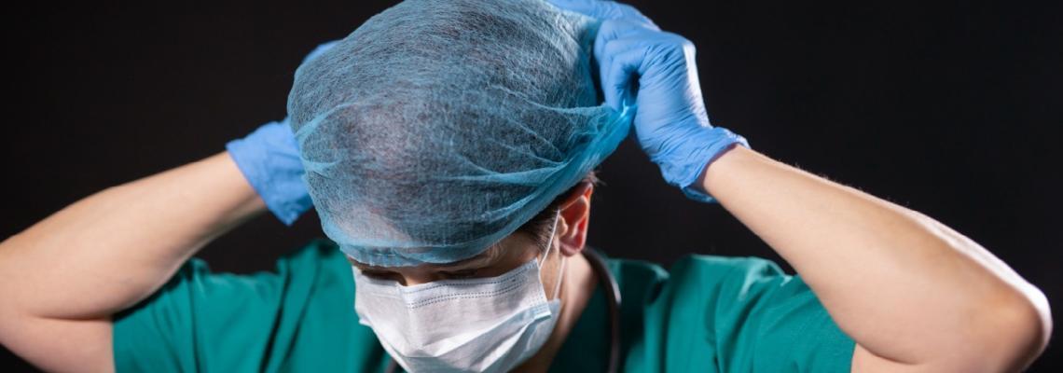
> How far does pixel 372,130 lie from the point of view of this shot?
Around 1.086 m.
> Please tell me the depth of the blue latex glove near 274,165 as seen from the camera.
Around 1.302 m.
> What depth would a depth sensor at the camera report for pixel 571,117?
Around 1.146 m.
> distance from camera to pixel 271,184?
Around 1.309 m.
